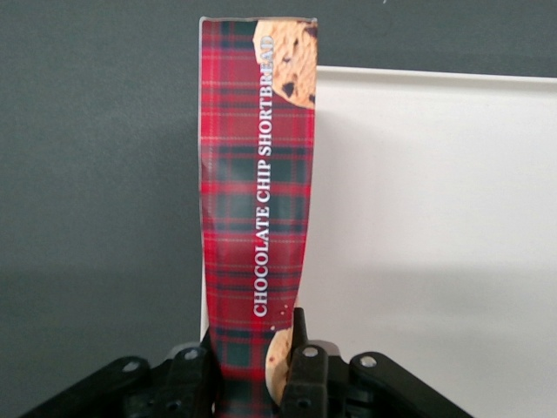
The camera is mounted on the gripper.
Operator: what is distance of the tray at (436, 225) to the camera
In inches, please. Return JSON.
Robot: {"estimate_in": 9.1}
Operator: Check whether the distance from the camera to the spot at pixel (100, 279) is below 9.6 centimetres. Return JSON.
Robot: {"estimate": false}
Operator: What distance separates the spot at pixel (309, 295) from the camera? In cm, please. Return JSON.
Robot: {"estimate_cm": 23.3}
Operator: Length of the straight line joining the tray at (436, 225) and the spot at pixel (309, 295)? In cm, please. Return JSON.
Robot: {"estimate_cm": 10.0}
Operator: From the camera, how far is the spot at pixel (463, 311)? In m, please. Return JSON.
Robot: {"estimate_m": 0.235}
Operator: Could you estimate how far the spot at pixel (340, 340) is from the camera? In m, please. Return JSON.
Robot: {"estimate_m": 0.235}
